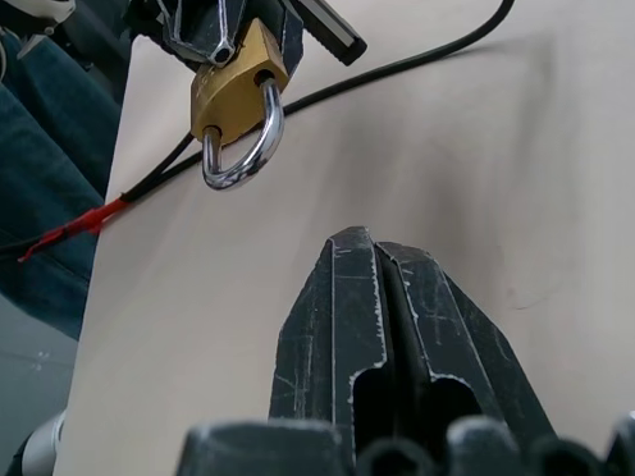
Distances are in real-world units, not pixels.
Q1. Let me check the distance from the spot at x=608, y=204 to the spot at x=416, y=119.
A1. 103 mm

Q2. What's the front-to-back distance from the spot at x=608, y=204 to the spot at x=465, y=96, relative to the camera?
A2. 71 mm

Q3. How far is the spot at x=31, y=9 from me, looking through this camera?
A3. 239 mm

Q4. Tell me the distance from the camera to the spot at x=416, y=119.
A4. 243 mm

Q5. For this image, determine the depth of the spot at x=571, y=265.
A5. 160 mm

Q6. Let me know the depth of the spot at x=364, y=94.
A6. 279 mm

